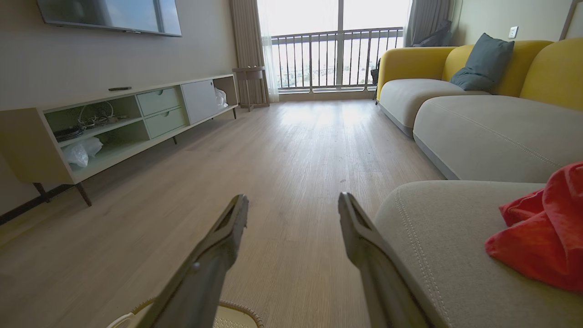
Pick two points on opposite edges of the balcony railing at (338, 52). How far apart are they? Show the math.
Physical span ≈ 78.4 cm
Opposite edges: (337, 31), (340, 87)
Apparent span = √((340 − 337)² + (87 − 31)²) = 56 px
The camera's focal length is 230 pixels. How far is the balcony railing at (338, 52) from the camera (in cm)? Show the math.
Depth = focal length × physical span / apparent span = 230 × 78.4 / 56 = 322.0 cm
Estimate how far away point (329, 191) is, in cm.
109.9
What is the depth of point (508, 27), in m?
1.71
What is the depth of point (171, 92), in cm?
162.9
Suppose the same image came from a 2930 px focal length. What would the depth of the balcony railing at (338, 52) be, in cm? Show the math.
Depth = focal length × physical span / apparent span = 2930 × 78.4 / 56 = 4102.0 cm
